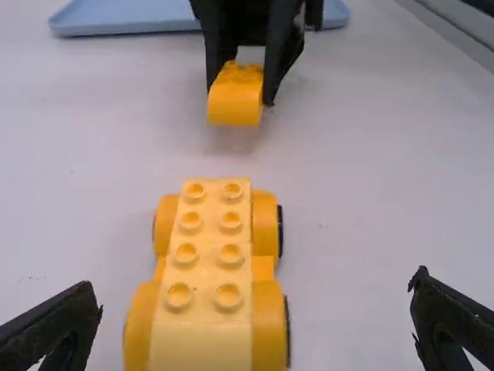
Say how far the tool tip is from the yellow block at (235, 105).
(a) 13.0 centimeters
(b) 3.2 centimeters
(c) 1.6 centimeters
(d) 6.4 centimeters
(a)
